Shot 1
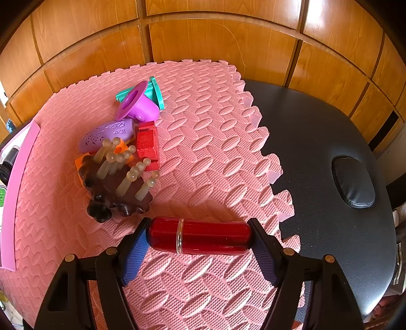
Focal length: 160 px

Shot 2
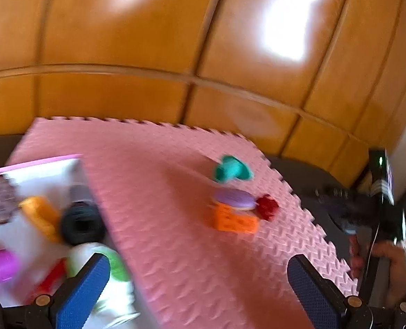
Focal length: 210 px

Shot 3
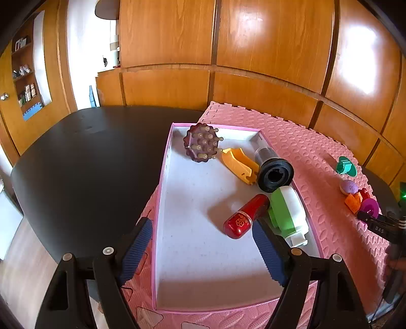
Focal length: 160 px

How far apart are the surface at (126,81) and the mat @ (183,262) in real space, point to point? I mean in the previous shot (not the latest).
Approx. 0.404 m
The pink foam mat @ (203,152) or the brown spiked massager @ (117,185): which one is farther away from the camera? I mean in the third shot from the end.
The pink foam mat
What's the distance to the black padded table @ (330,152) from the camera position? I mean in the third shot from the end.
Approx. 0.209 m
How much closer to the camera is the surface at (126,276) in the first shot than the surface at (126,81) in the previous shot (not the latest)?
0.382 m
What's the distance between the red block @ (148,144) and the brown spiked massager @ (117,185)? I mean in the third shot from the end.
Approx. 0.049 m
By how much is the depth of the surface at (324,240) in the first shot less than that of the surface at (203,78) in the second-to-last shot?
0.366 m
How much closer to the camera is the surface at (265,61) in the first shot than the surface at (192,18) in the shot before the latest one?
0.097 m
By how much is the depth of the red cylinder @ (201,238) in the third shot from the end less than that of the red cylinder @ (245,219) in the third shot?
0.063 m
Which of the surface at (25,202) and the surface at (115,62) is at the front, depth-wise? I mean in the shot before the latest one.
The surface at (25,202)
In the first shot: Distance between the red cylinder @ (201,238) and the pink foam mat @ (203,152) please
Approx. 0.092 m
